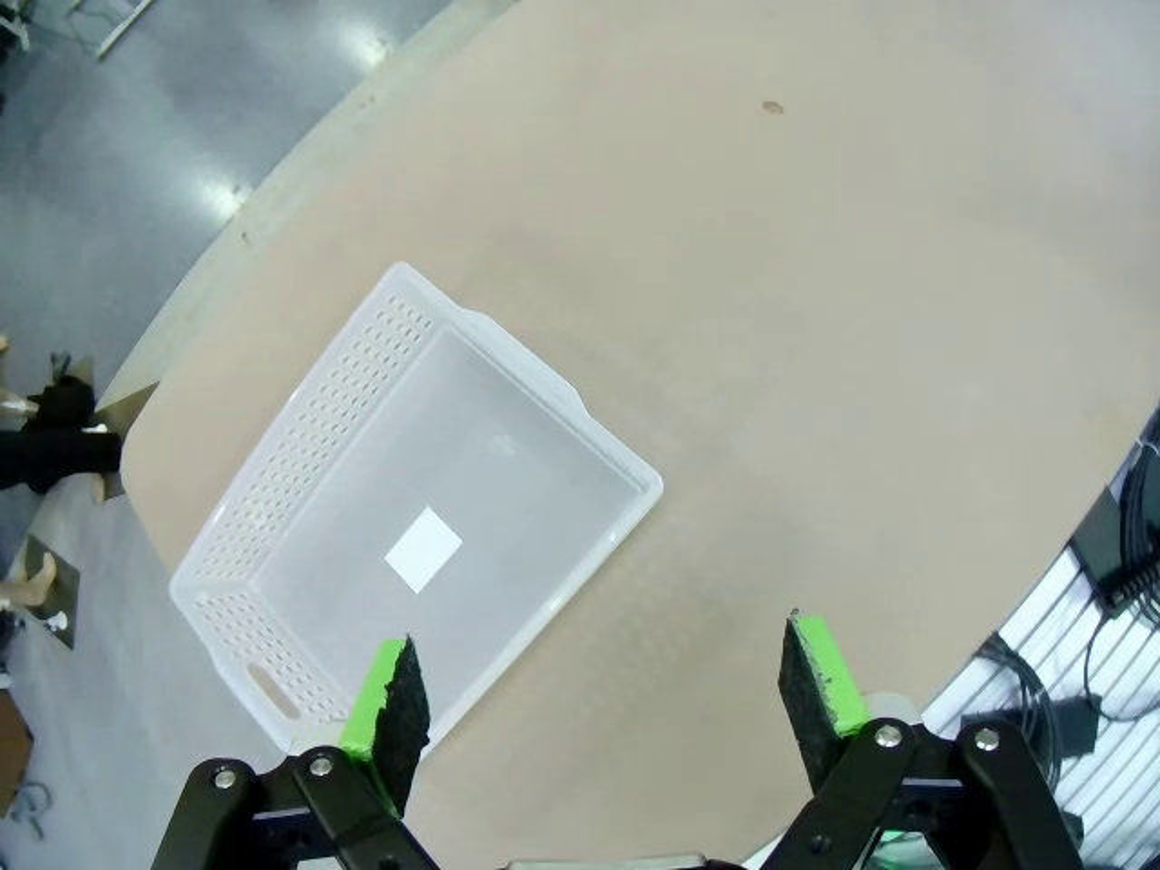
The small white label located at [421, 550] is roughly 3.6 cm across.
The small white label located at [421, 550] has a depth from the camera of 43.6 cm.
